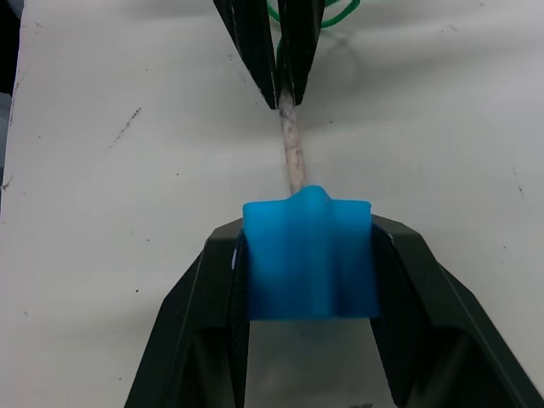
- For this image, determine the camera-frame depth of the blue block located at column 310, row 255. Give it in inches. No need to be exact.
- 3 in.
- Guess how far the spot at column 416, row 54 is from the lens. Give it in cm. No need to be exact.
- 12 cm.
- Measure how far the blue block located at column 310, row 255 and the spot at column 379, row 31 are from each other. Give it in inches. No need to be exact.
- 4 in.
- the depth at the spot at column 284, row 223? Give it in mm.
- 80 mm.
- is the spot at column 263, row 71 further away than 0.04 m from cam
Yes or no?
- Yes.
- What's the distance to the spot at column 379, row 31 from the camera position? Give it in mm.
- 128 mm.
